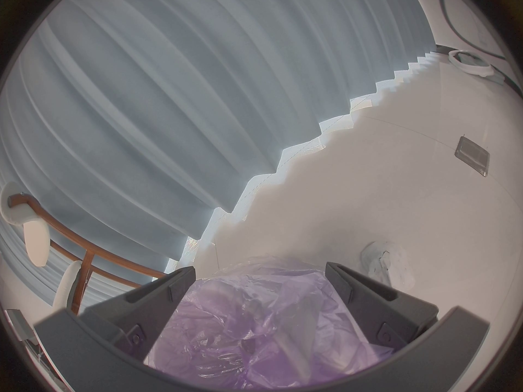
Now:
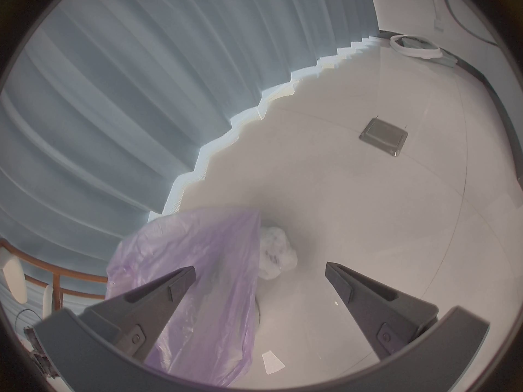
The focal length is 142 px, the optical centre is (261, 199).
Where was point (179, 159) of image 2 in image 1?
[264, 156]
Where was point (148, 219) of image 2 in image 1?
[212, 216]
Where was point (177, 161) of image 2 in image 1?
[261, 158]
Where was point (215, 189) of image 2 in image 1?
[303, 193]
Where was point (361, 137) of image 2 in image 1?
[456, 154]
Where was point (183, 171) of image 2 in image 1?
[263, 171]
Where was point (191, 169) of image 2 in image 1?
[273, 171]
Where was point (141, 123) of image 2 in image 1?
[233, 108]
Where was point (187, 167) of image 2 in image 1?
[270, 168]
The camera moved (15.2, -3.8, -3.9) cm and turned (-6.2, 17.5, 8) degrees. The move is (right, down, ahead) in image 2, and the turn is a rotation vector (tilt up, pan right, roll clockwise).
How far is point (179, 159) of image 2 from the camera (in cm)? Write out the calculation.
Same point in image 1: (264, 156)
Lens distortion: too large to triangulate
Depth ≈ 47.2 cm
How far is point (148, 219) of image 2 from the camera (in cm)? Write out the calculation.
Same point in image 1: (212, 216)
Lens distortion: too large to triangulate
Depth ≈ 56.2 cm
